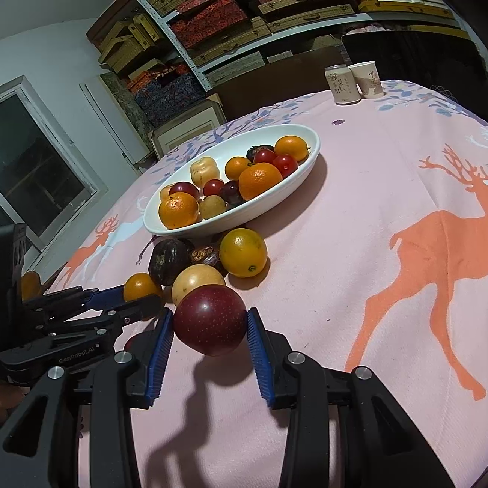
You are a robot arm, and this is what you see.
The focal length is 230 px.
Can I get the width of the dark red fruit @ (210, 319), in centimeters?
About 3.6 cm
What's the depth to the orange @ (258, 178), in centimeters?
About 20.2 cm
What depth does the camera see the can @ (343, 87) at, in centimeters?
About 32.8 cm
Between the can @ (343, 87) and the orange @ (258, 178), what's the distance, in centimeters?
About 39.1 cm
